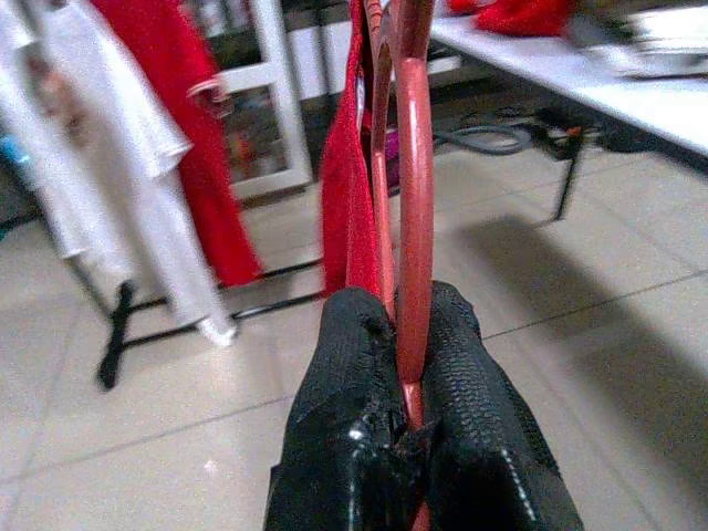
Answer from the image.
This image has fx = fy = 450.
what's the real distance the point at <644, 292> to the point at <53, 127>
127.1 cm
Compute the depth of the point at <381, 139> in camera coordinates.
14.5 cm
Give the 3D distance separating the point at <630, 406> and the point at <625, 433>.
5.6 cm
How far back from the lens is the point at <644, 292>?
103.7 cm
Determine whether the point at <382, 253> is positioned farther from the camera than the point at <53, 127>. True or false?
false
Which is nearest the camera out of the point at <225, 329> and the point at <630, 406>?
the point at <630, 406>
